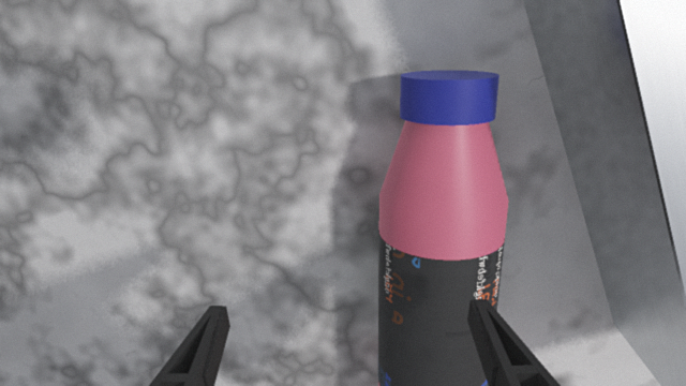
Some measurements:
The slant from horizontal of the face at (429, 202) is 25°.
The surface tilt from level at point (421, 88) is 39°.
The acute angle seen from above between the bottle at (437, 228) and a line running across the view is 89°.
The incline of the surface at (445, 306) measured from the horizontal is 0°.
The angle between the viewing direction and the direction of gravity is 20°.
